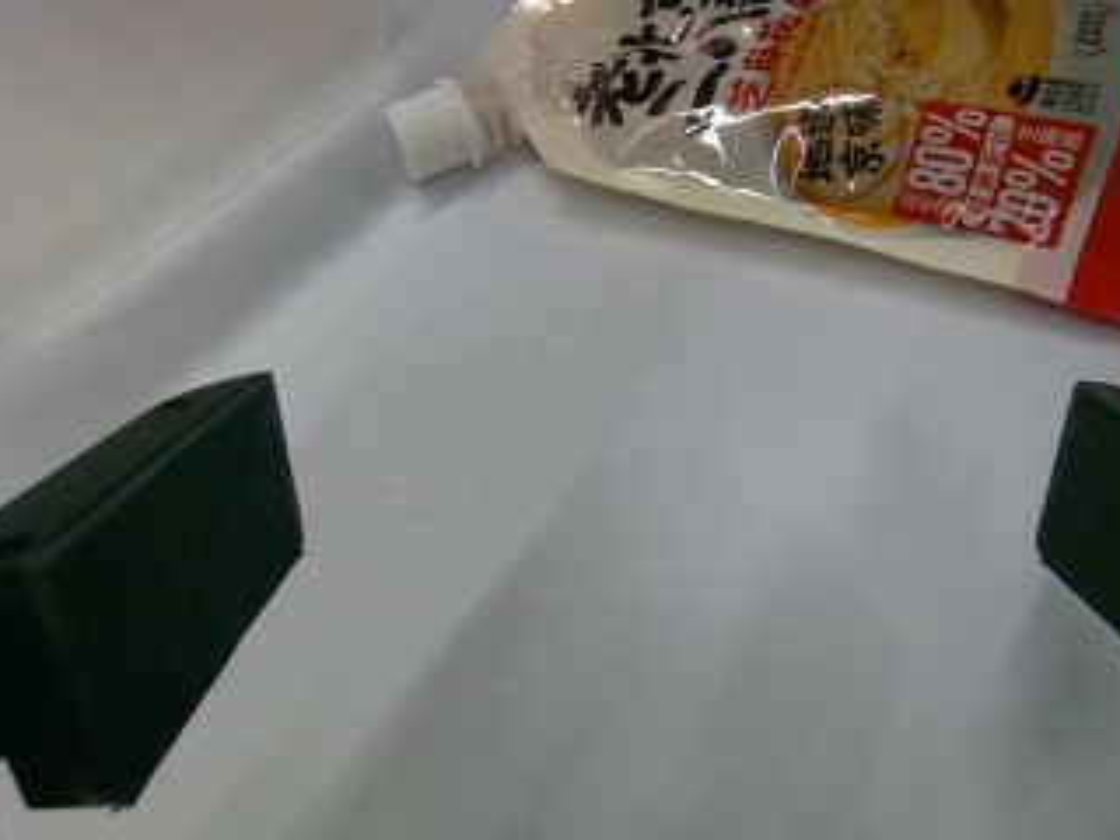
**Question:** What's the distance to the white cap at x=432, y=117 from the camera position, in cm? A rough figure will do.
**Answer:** 17

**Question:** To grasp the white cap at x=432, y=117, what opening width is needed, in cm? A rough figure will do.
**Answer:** 2

